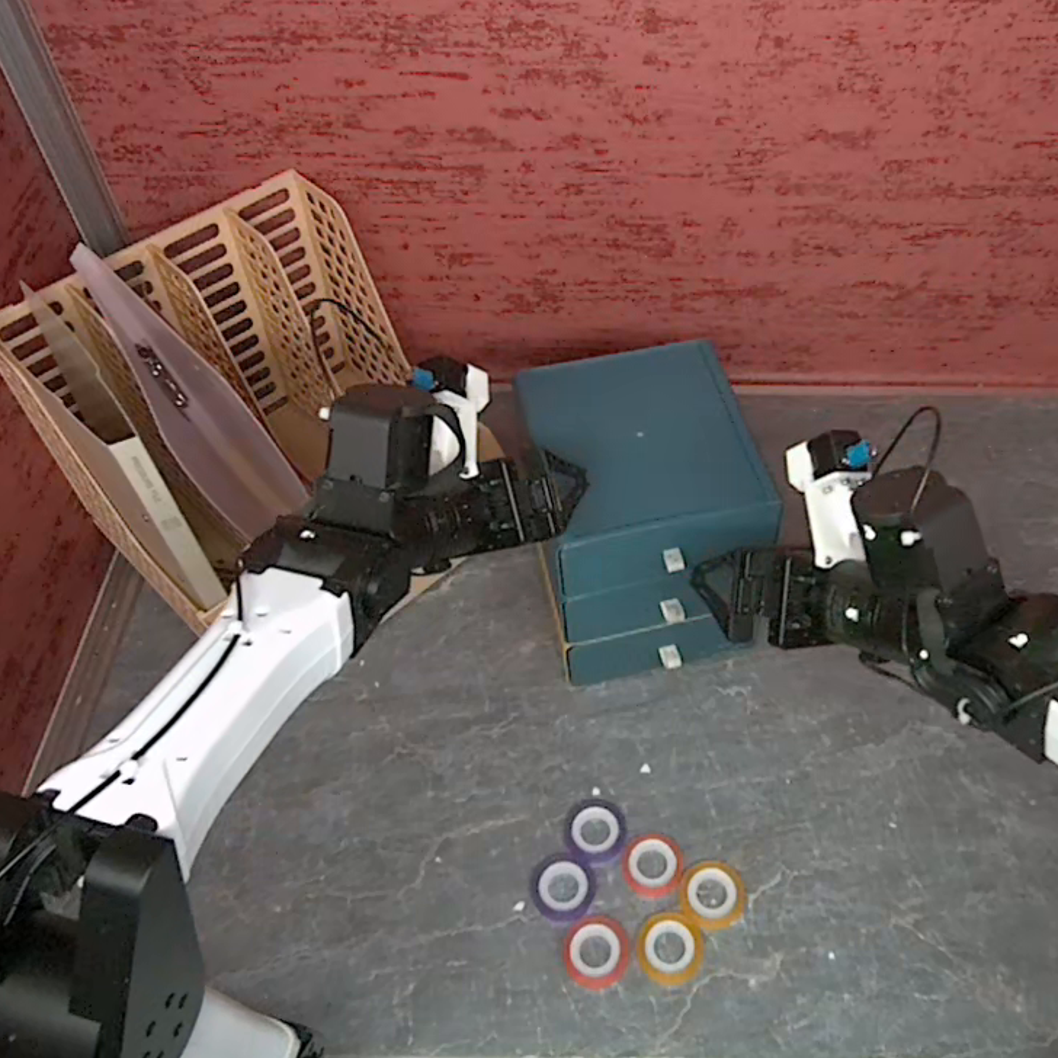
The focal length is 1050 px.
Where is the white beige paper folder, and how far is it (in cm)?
(111, 423), 79.4 cm
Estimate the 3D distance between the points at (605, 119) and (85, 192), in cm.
51.4
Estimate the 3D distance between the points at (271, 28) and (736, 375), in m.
0.621
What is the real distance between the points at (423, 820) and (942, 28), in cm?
82.8
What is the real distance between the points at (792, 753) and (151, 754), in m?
0.606
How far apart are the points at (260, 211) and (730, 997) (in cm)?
83.7
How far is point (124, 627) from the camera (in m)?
1.046
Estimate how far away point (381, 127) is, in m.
1.010
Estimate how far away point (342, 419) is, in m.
0.643
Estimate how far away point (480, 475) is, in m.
0.756
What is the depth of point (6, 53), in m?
0.920
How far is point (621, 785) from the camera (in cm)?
92.9
